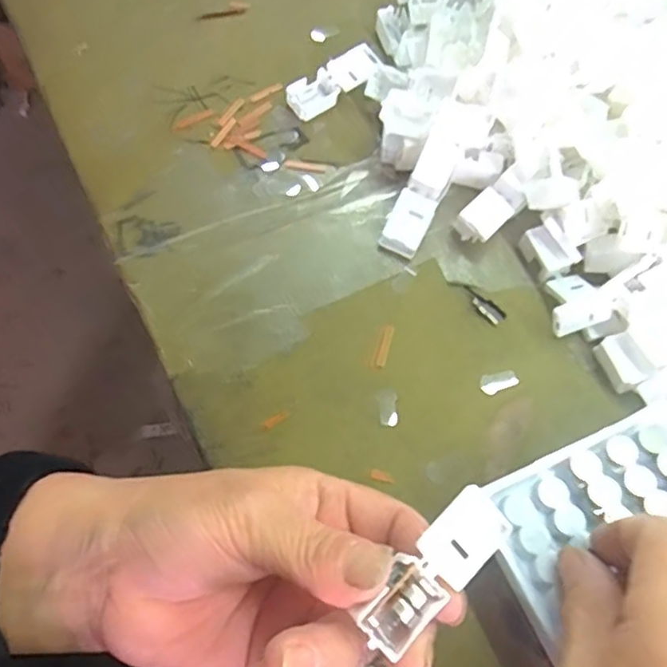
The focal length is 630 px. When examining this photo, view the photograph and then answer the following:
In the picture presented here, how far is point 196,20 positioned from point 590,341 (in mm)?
291

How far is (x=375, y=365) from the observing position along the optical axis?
295 mm

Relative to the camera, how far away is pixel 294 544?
7.72 inches

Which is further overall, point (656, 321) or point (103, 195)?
point (103, 195)

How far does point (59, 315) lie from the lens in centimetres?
107.2

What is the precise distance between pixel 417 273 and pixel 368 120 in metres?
0.098

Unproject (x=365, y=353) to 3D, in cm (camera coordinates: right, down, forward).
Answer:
(1.5, 0.9, 29.7)

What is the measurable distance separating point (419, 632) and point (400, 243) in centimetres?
18.6

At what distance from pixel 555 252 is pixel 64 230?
1.035m

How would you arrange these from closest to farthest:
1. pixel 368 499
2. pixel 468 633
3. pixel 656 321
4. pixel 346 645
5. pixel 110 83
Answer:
pixel 346 645, pixel 368 499, pixel 468 633, pixel 656 321, pixel 110 83

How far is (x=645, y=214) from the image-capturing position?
298 mm

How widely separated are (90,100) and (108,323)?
2.439 ft

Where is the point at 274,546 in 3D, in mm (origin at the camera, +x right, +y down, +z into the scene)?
(-19, 67, 198)

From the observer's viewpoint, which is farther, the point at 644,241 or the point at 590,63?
the point at 590,63

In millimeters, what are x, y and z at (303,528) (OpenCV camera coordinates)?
(-9, 62, 199)

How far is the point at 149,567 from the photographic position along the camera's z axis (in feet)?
0.671

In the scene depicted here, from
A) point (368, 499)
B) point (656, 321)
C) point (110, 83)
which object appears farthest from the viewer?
point (110, 83)

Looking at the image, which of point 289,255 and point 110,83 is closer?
point 289,255

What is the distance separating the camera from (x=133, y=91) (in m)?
0.353

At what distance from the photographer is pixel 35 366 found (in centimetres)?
105.7

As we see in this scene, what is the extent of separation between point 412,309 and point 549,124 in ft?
0.380

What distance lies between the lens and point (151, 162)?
0.330m

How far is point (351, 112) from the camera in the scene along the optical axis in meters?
0.352
